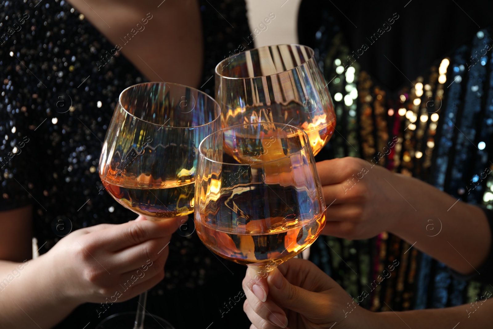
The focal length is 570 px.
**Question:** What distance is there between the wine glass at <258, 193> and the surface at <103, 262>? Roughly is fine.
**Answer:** roughly 8 inches

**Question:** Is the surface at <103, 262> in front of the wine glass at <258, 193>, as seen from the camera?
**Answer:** no

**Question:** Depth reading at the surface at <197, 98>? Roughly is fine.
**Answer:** roughly 22 inches

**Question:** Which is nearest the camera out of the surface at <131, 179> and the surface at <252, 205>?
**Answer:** the surface at <252, 205>

